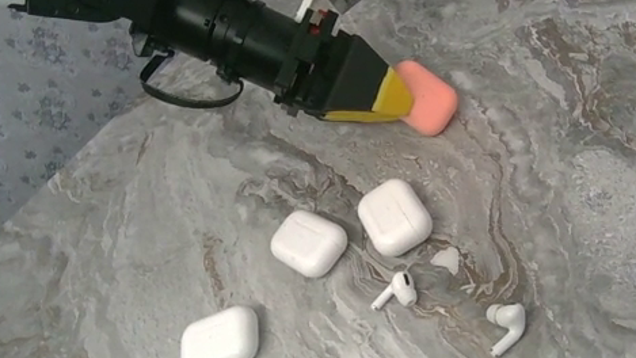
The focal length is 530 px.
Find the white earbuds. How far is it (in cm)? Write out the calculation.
Position in the image: (510, 323)
Opposite edges: (505, 305), (505, 350)
Apparent size = 350 − 305 = 45 px
Actual size ≈ 2.5 cm
Depth = focal length × actual size / apparent size = 530 × 2.5 / 45 = 29.4 cm
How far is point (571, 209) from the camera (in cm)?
34.4
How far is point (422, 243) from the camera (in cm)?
37.4
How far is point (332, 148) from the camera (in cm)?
47.4
